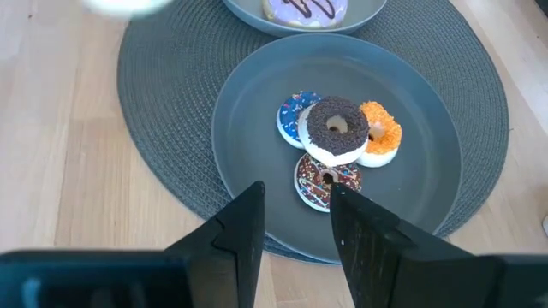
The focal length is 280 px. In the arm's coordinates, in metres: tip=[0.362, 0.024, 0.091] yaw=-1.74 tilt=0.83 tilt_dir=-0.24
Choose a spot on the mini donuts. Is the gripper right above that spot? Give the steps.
Mini donuts: at (337, 147)
Spot straight below the gripper: (279, 237)
Error right in the picture ≈ 0.036 m
Error up in the picture ≈ 0.055 m
Picture right, in the arm's axes = (cos(yaw), sin(yaw)) = (cos(-1.74), sin(-1.74)) = (-0.168, -0.986)
Picture up, in the arm's axes = (-sin(yaw), cos(yaw)) = (0.986, -0.168)
Move = error right * picture right + error up * picture up = 0.036 * (-0.168, -0.986) + 0.055 * (0.986, -0.168) = (0.048, -0.045) m
New position = tip + move = (0.362, 0.024) + (0.048, -0.045) = (0.410, -0.021) m
Length of the move = sqrt(0.048^2 + (-0.045)^2) = 0.066 m
Lined up (within 0.02 m)? 0.066 >= 0.02, so no
